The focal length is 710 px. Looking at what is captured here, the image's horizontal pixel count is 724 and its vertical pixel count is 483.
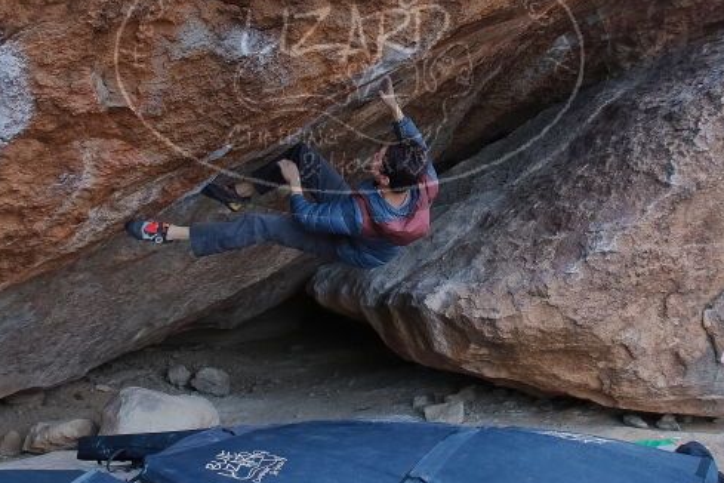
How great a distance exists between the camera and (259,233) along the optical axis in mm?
3244

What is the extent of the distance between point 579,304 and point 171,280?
2.43 meters

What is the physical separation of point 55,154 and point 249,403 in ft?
9.90

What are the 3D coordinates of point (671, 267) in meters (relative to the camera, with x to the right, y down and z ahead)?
(1.66, 0.14, 3.83)

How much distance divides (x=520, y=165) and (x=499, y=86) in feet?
2.21

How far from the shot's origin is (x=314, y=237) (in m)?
3.38

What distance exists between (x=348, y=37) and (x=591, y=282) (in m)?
1.94

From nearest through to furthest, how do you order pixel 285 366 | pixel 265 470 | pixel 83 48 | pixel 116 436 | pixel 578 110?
pixel 83 48, pixel 265 470, pixel 116 436, pixel 578 110, pixel 285 366

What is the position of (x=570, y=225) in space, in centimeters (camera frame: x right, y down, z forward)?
(118, -9, 401)

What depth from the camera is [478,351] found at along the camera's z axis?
4121 mm

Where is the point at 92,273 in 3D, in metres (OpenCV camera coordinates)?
(-1.49, 0.17, 3.90)

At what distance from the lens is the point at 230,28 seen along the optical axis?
2.61 meters

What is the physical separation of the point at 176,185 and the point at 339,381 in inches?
111

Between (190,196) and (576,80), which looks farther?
(576,80)

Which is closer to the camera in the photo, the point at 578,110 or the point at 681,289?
the point at 681,289

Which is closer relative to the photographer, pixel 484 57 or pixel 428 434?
pixel 428 434

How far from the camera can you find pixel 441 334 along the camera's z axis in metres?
4.16

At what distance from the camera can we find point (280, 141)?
134 inches

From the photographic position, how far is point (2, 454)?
4334 millimetres

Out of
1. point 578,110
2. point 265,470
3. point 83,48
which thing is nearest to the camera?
point 83,48

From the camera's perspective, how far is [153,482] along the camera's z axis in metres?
2.86

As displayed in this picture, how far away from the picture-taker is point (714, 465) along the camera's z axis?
3.08m

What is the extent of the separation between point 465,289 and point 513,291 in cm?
27
